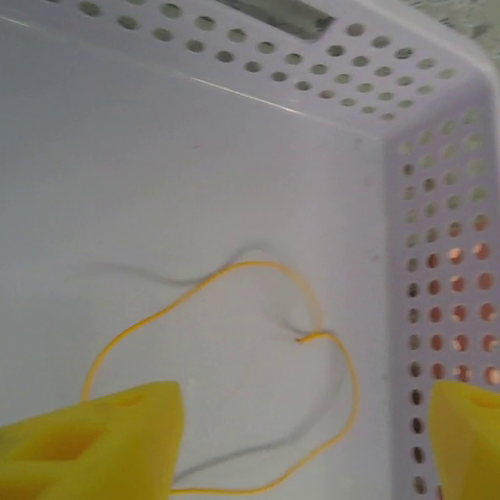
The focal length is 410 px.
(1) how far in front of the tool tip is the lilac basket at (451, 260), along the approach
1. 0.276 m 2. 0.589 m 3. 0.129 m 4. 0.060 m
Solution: 3. 0.129 m
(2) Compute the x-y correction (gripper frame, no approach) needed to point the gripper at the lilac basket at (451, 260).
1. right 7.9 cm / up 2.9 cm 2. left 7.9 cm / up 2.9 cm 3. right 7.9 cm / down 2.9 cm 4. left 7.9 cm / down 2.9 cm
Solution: 3. right 7.9 cm / down 2.9 cm
